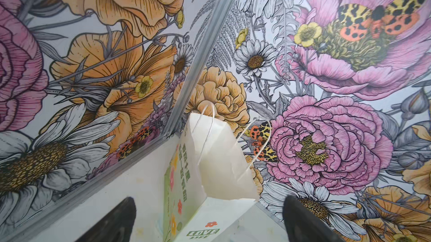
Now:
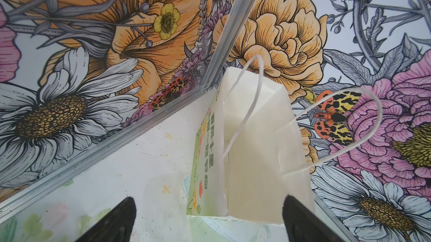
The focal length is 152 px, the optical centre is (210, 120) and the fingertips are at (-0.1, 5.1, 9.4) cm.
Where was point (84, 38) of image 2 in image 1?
[88, 97]
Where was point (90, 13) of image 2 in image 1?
[98, 81]
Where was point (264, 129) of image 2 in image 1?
[220, 154]
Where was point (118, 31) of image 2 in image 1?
[111, 92]
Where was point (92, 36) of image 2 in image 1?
[93, 95]
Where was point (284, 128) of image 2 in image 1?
[232, 149]
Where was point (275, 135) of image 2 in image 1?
[228, 156]
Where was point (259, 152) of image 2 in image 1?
[219, 173]
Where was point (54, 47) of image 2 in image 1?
[65, 103]
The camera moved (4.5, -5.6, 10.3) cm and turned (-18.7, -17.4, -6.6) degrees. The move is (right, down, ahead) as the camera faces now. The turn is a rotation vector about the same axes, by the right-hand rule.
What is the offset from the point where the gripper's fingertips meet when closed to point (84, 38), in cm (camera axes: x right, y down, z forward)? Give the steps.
Same point in image 1: (88, 97)
Lens distortion: small
With the camera's turn undone = (88, 97) rotated by (18.7, 17.4, 6.6) degrees = (148, 39)
Disparity in x = 148 − 84 = 64 px
Pixels from centre = 148 − 210 = -62 px
Depth = (focal length × move right − pixels from centre × move ahead) ÷ disparity = (152 × 4.5 − (-62) × 10.3) ÷ 64 = (684 − (-638.6)) ÷ 64 = 1322.6 ÷ 64 = 20.7 cm
Right of the camera ≈ -17.2 cm
Down from the camera ≈ -10.5 cm
Offset = (right, down, depth) − fingertips = (-17.2, -10.5, 20.7) − (-0.1, 5.1, 9.4) = (-17.1, -15.6, 11.3) cm
Between the fingers? no
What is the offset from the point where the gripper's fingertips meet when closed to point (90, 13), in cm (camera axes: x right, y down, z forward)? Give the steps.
Same point in image 1: (98, 81)
Lens distortion: small
With the camera's turn undone = (98, 81) rotated by (18.7, 17.4, 6.6) degrees = (155, 22)
Disparity in x = 155 − 90 = 65 px
Pixels from centre = 155 − 210 = -55 px
Depth = (focal length × move right − pixels from centre × move ahead) ÷ disparity = (152 × 4.5 − (-55) × 10.3) ÷ 65 = (684 − (-566.5)) ÷ 65 = 1250.5 ÷ 65 = 19.2 cm
Right of the camera ≈ -15.2 cm
Down from the camera ≈ -12.7 cm
Offset = (right, down, depth) − fingertips = (-15.2, -12.7, 19.2) − (-0.1, 5.1, 9.4) = (-15.1, -17.8, 9.8) cm
Between the fingers? no
